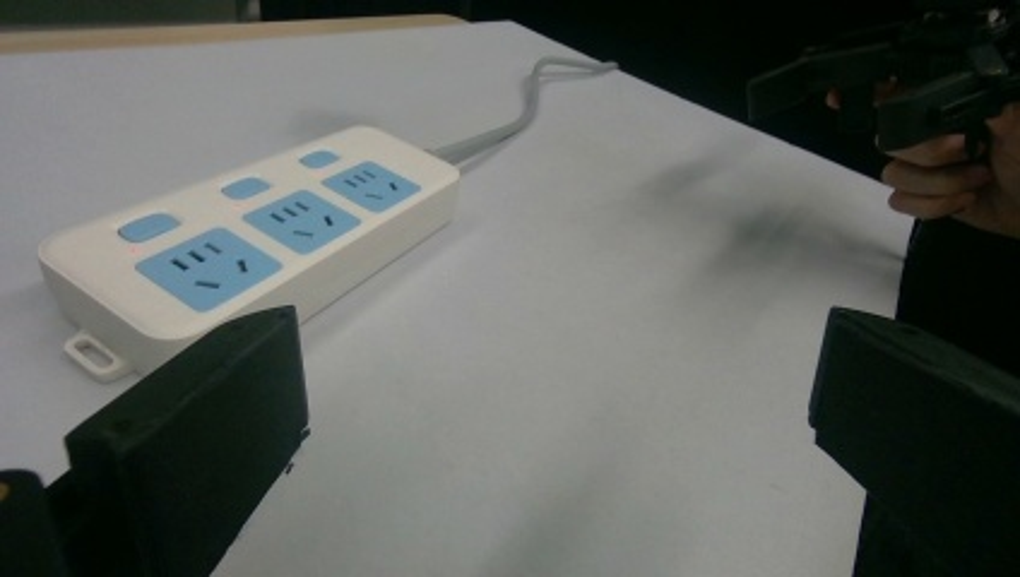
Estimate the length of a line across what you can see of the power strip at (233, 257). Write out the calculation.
Real size ≈ 16.6 cm
Edges: (69, 317), (459, 177)
Size in pixels = √((459 − 69)² + (317 − 177)²) = 414 px
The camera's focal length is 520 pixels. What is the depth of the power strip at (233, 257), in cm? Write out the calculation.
Depth = focal length × real size / size in pixels = 520 × 16.6 / 414 = 20.9 cm
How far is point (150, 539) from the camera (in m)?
0.06
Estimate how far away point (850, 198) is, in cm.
44.7
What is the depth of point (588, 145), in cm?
40.7
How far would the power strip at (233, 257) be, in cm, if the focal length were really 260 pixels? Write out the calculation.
Depth = focal length × real size / size in pixels = 260 × 16.6 / 414 = 10.4 cm
